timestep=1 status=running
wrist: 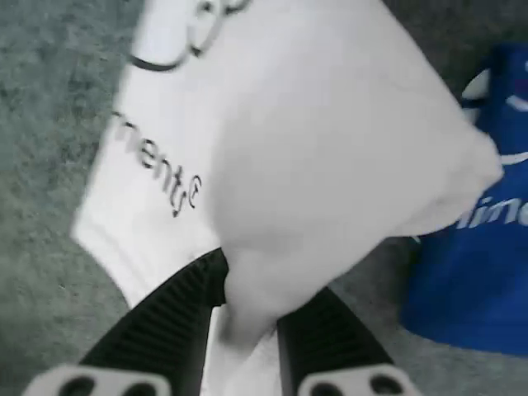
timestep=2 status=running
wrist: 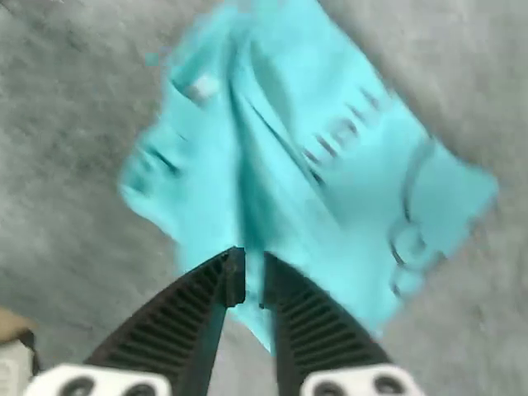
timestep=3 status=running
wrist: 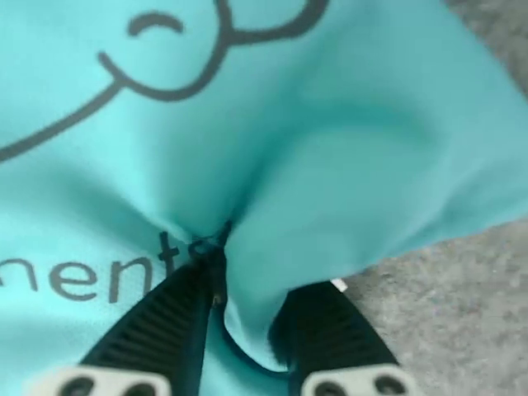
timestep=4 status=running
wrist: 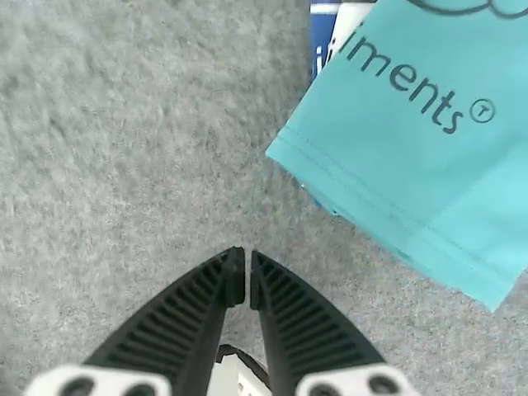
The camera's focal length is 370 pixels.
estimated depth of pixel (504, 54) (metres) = 0.180
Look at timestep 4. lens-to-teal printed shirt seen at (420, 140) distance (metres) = 0.181
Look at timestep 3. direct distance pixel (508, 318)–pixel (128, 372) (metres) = 0.139
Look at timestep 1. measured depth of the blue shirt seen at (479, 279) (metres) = 0.195
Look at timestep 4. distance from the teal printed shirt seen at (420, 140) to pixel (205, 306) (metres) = 0.133
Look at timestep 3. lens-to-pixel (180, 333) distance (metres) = 0.090
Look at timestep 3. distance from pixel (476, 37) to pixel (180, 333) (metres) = 0.097
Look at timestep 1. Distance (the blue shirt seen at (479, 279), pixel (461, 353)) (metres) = 0.092
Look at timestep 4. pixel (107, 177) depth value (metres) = 0.241
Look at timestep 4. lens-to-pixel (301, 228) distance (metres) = 0.254
